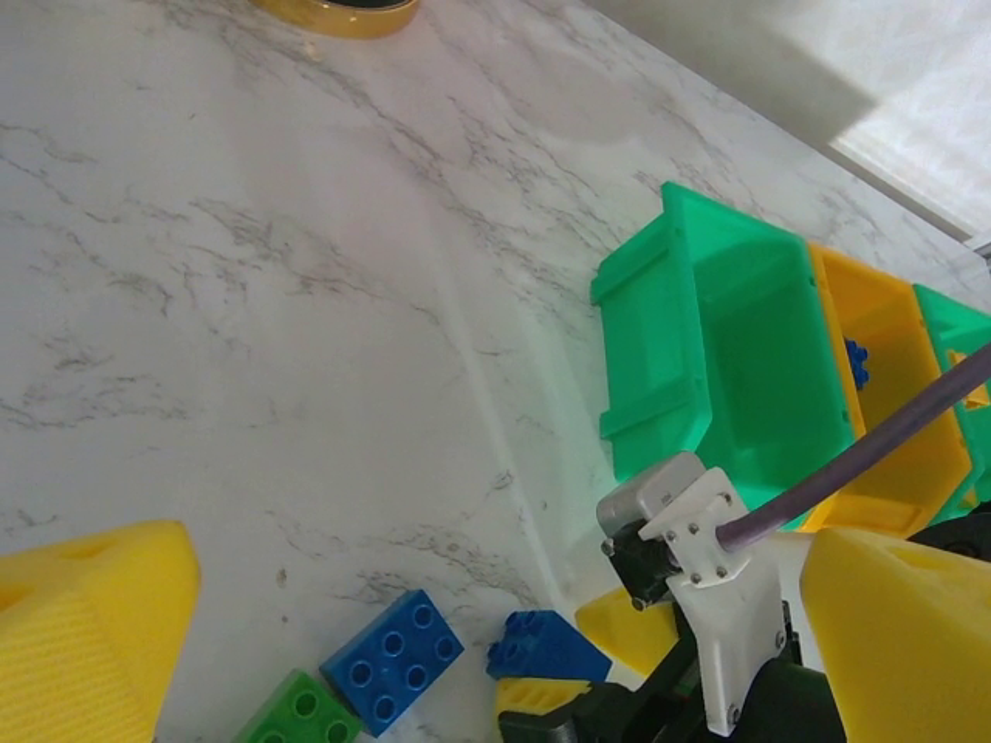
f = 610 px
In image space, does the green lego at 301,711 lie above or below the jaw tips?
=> Below.
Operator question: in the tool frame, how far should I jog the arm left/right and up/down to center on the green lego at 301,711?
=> Left: 72 mm, then down: 142 mm.
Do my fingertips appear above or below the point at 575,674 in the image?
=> Above.
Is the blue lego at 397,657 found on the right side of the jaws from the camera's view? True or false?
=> False.
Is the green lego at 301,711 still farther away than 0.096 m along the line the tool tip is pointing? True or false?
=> False.
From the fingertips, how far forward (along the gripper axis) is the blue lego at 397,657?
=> Roughly 82 mm.
